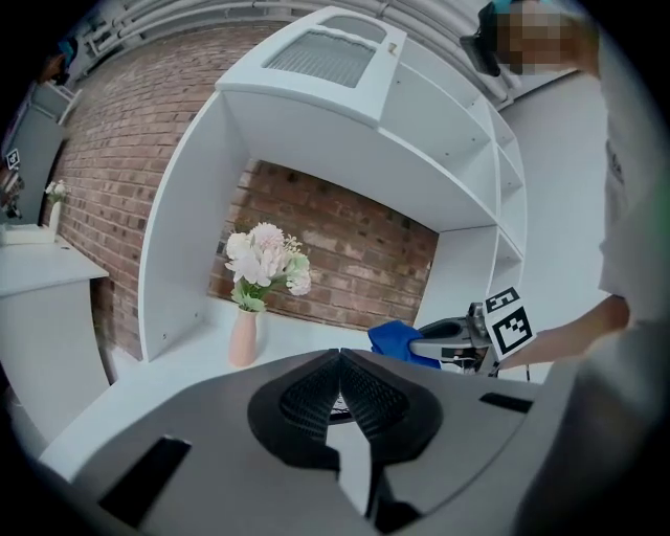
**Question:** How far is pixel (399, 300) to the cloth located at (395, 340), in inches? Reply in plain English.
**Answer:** 16 in or so.

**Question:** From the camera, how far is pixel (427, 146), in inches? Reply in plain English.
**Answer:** It's about 19 in away.

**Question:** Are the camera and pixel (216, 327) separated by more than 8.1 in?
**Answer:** yes

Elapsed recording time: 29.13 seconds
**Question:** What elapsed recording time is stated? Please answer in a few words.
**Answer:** 29.13 seconds

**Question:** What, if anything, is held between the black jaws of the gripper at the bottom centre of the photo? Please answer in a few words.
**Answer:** Nothing; the jaws appear empty.

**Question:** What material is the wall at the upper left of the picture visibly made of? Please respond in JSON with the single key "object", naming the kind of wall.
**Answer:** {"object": "brick wall"}

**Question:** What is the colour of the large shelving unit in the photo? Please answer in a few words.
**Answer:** White.

